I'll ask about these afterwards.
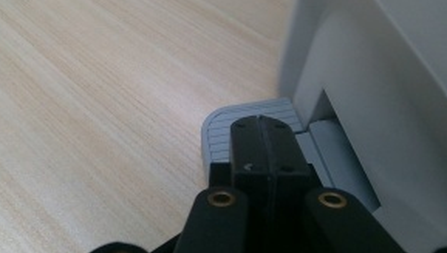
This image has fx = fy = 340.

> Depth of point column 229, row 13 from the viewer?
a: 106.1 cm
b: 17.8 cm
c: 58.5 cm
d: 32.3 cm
b
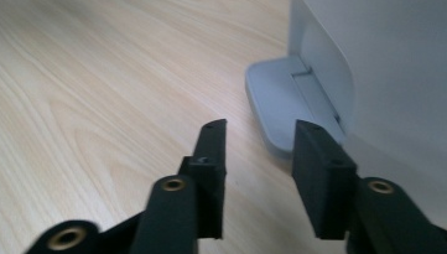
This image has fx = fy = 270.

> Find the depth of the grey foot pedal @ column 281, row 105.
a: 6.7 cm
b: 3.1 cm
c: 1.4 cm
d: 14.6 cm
d
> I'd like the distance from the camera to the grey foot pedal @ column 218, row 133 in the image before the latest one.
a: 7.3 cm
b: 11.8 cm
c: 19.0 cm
b
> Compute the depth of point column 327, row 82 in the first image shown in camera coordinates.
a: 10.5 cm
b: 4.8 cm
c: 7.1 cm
a
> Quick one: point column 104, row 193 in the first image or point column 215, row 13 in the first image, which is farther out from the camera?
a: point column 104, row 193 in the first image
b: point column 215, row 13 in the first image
b
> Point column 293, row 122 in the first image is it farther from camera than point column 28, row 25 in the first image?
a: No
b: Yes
a
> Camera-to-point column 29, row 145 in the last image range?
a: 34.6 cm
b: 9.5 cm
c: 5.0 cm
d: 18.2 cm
d
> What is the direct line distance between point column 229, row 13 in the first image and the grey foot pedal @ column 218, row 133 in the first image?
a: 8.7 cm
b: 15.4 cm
a
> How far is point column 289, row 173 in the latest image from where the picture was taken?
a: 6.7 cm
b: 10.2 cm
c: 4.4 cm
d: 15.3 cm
d
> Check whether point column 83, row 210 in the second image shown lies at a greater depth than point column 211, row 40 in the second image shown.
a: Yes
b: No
b
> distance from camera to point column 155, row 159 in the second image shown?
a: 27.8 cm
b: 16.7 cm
b
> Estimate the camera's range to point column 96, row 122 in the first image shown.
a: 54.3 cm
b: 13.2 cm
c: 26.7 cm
b
